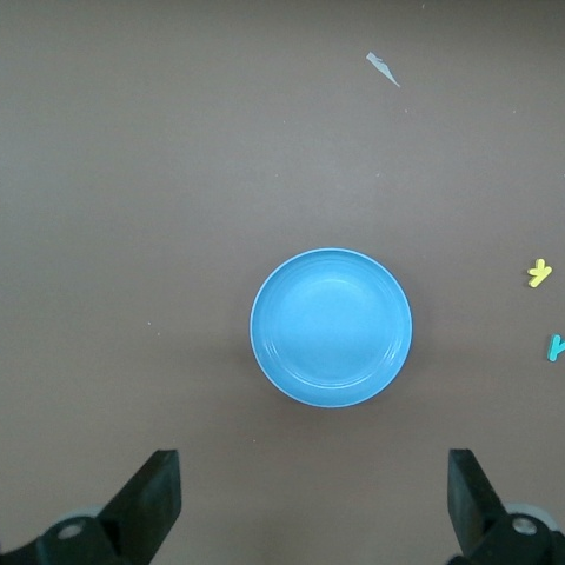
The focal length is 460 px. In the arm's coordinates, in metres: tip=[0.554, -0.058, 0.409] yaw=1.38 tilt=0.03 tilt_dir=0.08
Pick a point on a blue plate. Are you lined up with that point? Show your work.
Blue plate: pixel (331, 312)
Going straight down, the gripper lands at: (333, 299)
Gap right in the picture ≈ -0.003 m
Gap up in the picture ≈ -0.017 m
Picture right, in the arm's axes = (cos(yaw), sin(yaw)) = (cos(1.38), sin(1.38)) = (0.190, 0.982)
Picture up, in the arm's axes = (-sin(yaw), cos(yaw)) = (-0.982, 0.190)
Move = gap right * picture right + gap up * picture up = -0.003 * (0.190, 0.982) + (-0.017) * (-0.982, 0.190) = (0.016, -0.006) m
New position = tip + move = (0.554, -0.058) + (0.016, -0.006) = (0.570, -0.064) m
Length of the move = sqrt(0.016^2 + (-0.006)^2) = 0.017 m
Lined up (within 0.02 m)? 0.017 < 0.02, so yes
